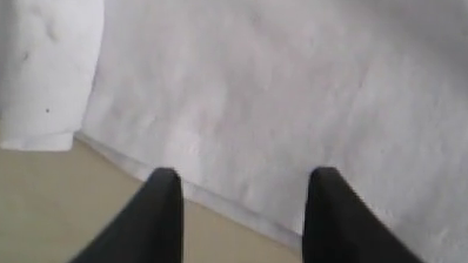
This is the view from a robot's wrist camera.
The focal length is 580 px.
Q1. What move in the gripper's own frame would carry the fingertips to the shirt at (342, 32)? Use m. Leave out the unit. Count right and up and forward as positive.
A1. [0.038, 0.004, 0.107]

